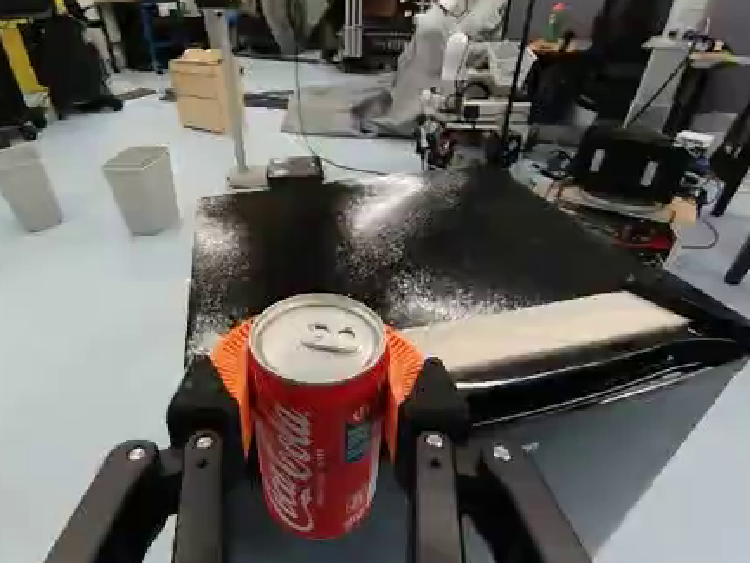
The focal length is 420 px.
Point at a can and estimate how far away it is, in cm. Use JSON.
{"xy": [300, 472], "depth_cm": 16.9}
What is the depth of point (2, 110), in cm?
345.4
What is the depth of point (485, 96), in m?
2.343
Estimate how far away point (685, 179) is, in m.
1.437
